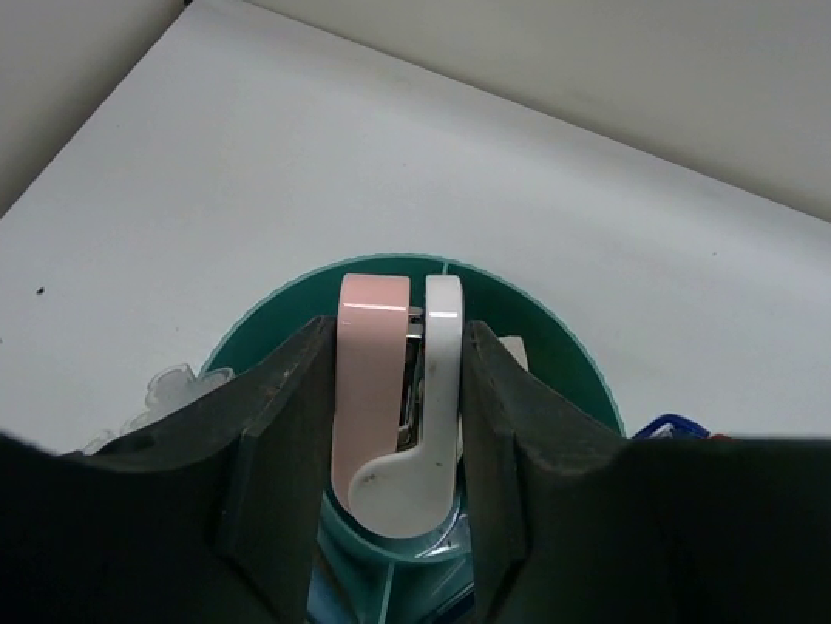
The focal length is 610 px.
The round teal plastic cup sits 224 mm from the camera.
To be in line with the round teal plastic cup, the fingertips should slide 58 mm right.
